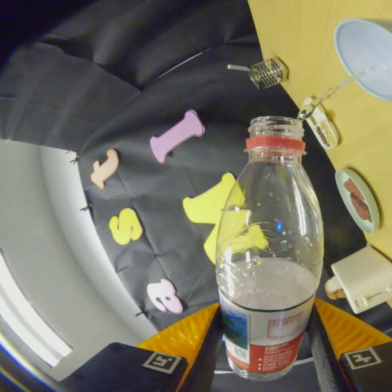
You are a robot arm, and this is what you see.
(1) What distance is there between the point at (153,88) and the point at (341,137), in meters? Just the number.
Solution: 1.001
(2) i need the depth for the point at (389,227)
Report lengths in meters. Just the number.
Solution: 0.353
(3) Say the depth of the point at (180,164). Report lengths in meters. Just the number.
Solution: 0.950
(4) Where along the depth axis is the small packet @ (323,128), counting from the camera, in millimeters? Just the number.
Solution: 439
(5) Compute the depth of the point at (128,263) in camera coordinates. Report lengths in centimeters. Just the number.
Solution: 121.9
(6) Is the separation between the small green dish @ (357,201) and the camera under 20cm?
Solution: no
